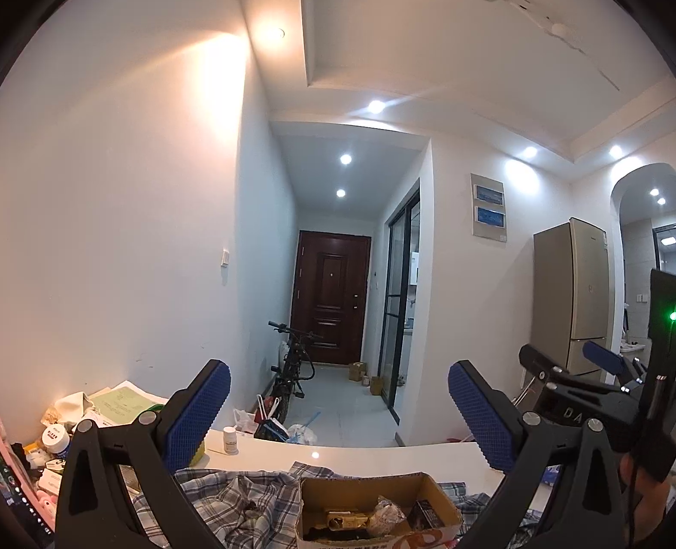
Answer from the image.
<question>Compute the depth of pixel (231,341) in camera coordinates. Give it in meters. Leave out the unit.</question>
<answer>1.55</answer>
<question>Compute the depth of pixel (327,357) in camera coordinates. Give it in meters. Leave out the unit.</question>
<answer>4.18</answer>
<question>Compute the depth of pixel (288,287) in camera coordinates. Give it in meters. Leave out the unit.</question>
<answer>3.74</answer>
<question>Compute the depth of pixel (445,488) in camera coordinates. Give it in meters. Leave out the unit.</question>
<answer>0.37</answer>
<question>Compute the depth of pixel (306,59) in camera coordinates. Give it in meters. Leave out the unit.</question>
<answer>1.20</answer>
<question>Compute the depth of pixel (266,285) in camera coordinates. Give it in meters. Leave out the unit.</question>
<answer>2.45</answer>
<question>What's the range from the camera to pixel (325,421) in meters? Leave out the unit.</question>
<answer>2.12</answer>
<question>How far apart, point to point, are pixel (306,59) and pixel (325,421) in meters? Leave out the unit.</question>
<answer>2.79</answer>
